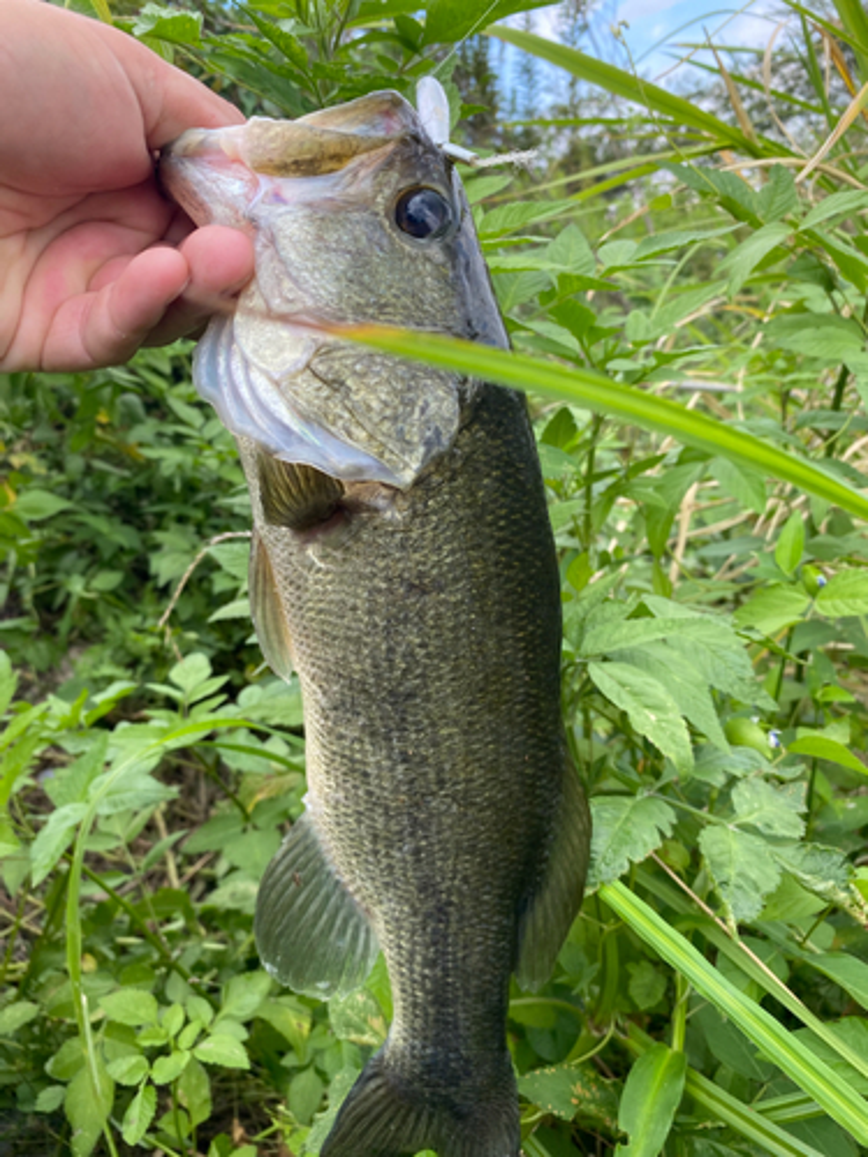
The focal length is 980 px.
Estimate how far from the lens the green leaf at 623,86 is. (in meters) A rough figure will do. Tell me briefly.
0.44 meters, roughly.
